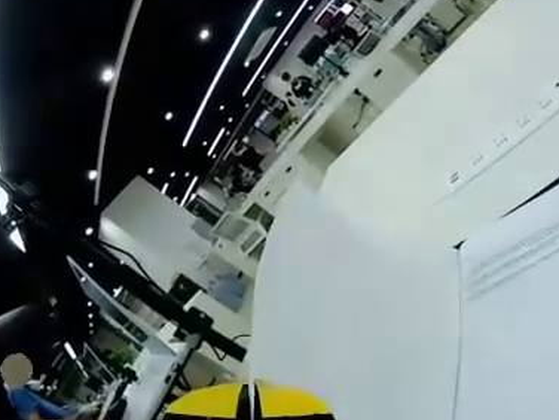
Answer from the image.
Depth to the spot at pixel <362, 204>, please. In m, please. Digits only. 0.607
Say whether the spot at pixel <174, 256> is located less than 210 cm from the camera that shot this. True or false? False
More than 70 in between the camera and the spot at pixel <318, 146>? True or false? True
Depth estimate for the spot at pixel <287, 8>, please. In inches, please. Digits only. 211.1
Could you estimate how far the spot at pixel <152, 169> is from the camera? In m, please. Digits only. 5.200
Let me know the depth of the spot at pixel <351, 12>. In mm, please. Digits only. 4120
